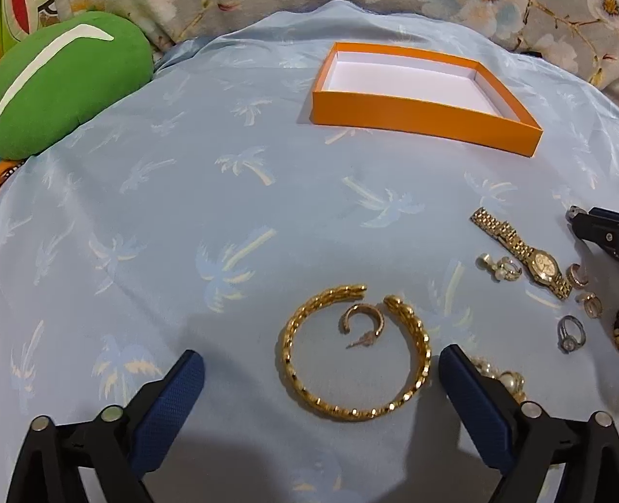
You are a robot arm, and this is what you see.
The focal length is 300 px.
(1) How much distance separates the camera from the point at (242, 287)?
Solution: 13.8 centimetres
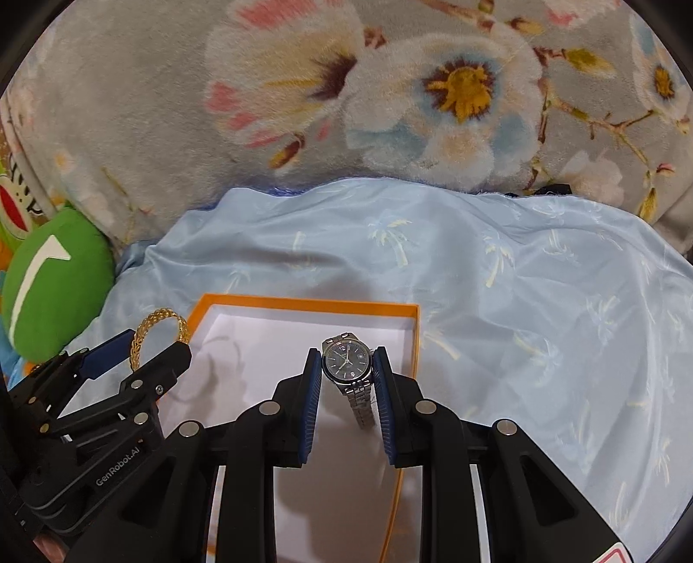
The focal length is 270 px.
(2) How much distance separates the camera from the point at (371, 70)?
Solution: 18.2 centimetres
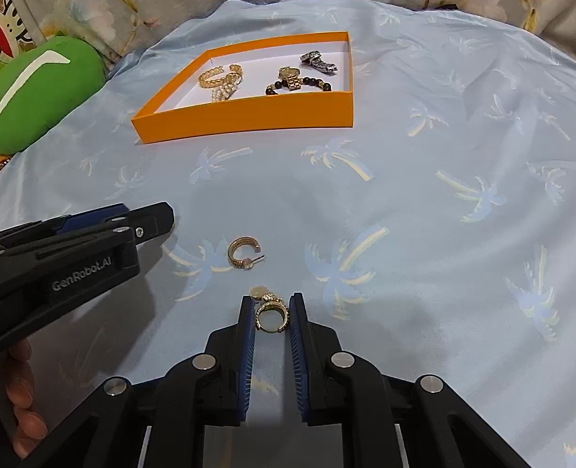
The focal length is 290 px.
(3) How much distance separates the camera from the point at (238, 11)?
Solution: 37.7 centimetres
